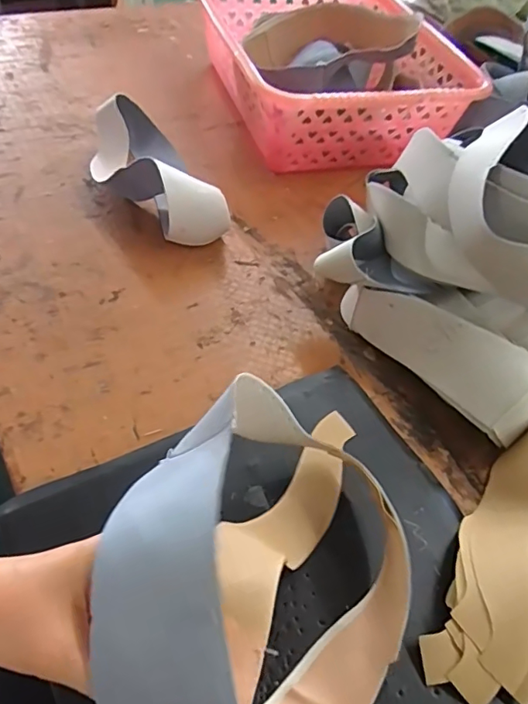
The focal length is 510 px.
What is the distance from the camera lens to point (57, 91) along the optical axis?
0.78 metres

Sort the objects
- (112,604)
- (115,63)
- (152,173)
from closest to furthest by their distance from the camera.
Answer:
1. (112,604)
2. (152,173)
3. (115,63)

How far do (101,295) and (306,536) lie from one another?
12.64 inches

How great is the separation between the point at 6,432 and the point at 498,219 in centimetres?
44.8

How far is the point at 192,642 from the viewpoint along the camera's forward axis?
8.54 inches

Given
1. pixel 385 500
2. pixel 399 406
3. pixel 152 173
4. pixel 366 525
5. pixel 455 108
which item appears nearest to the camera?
pixel 385 500

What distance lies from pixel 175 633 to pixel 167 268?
41.6cm

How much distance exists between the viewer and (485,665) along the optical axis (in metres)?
0.31

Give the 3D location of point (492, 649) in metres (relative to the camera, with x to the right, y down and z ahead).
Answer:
(0.148, 0.192, 0.315)

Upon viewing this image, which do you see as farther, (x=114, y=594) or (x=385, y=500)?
(x=385, y=500)

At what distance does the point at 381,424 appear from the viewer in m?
0.44

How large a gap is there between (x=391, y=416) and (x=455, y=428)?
0.06m

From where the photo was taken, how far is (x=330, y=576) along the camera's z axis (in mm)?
354

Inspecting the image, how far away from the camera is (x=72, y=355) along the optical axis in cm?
47.7

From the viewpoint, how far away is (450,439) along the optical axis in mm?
465

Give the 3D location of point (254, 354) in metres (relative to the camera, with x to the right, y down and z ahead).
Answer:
(-0.009, 0.003, 0.506)

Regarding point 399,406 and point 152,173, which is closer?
point 399,406

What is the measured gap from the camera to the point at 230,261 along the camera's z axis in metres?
0.59

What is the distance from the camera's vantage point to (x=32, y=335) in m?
0.49

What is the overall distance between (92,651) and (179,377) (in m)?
0.27

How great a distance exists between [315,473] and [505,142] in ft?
1.01

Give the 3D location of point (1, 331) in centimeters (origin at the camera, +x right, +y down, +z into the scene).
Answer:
(-24.8, -1.9, 48.7)

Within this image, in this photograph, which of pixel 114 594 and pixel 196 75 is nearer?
pixel 114 594
